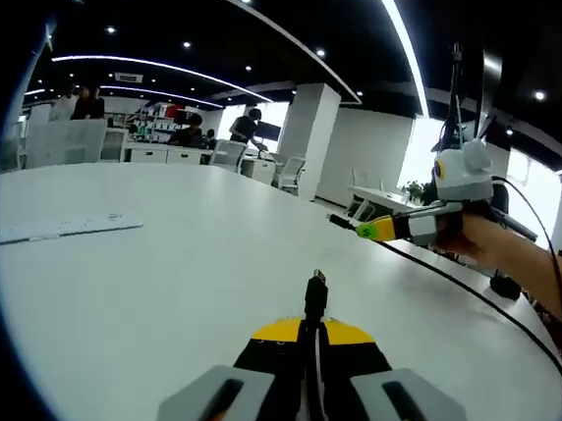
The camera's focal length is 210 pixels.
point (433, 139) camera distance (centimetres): 331.4
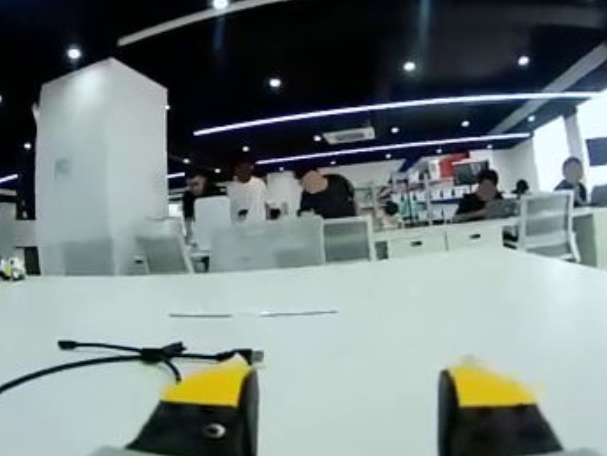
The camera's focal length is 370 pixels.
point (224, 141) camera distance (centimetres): 610.1
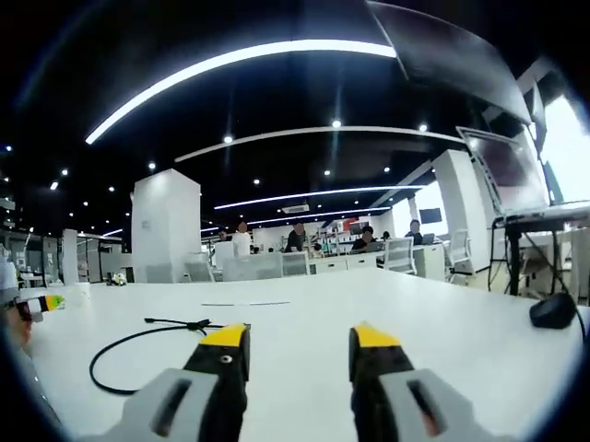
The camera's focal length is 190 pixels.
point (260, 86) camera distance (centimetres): 187.8
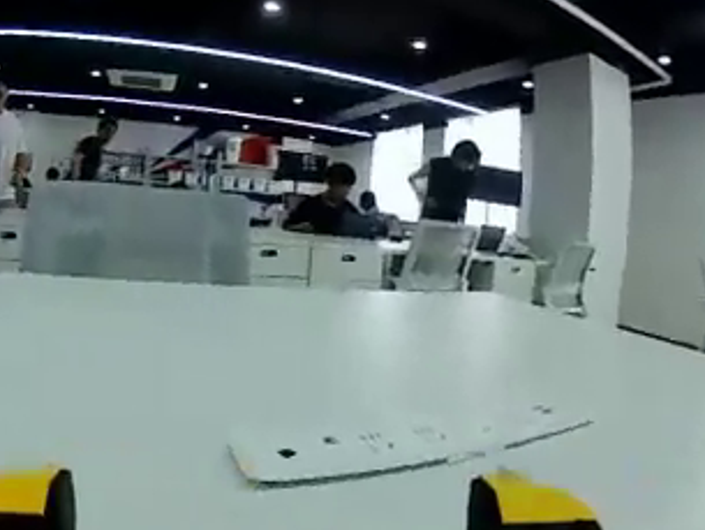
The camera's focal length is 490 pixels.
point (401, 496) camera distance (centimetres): 24.6
